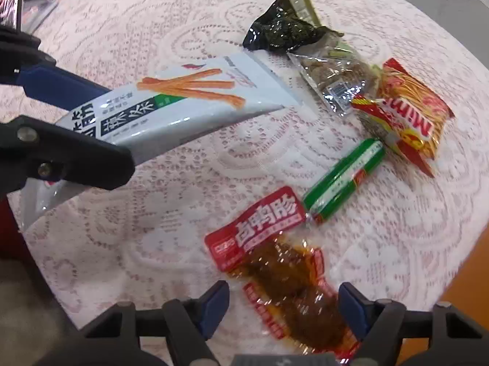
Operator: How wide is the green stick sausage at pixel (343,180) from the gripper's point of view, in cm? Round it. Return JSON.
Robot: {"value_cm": 2}
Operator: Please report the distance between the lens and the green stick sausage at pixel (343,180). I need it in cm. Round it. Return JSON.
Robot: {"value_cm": 18}
